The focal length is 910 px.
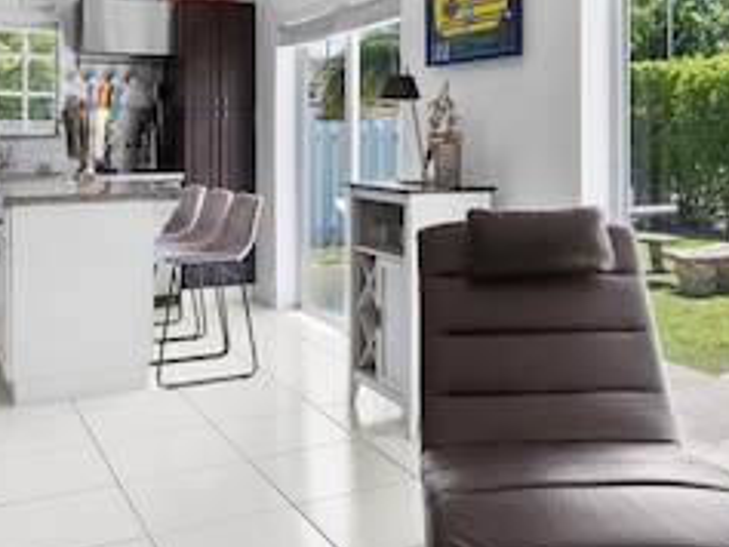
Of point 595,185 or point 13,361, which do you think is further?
point 13,361

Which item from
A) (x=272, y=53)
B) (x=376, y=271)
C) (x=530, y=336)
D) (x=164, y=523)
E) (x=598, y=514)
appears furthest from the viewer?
(x=272, y=53)

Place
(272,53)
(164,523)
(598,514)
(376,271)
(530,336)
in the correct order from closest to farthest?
(598,514) → (530,336) → (164,523) → (376,271) → (272,53)

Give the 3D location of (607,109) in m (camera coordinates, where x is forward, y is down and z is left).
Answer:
(3.34, -0.63, -0.93)

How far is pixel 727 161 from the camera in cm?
290

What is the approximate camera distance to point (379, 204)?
13.7ft

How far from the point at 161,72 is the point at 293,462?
4268mm

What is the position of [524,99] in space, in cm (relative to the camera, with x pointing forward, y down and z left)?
(364, -72, -66)

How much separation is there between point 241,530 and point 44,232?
6.25ft

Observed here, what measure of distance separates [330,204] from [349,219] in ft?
5.94

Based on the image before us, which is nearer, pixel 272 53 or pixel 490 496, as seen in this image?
pixel 490 496

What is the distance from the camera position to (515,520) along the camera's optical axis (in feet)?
6.29

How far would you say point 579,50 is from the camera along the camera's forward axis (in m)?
3.28

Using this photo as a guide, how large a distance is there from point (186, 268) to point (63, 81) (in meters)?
1.65

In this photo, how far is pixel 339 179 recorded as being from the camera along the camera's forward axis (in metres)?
5.90

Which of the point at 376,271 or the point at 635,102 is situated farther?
the point at 376,271

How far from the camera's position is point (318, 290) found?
6208 millimetres

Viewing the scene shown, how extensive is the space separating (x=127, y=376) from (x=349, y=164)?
1.95m

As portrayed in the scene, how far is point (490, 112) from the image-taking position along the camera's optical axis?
153 inches

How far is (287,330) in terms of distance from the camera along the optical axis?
578cm

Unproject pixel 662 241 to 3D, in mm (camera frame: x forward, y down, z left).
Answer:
(3218, -124, -1078)

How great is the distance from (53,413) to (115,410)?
0.85ft

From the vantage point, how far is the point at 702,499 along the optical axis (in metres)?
1.99
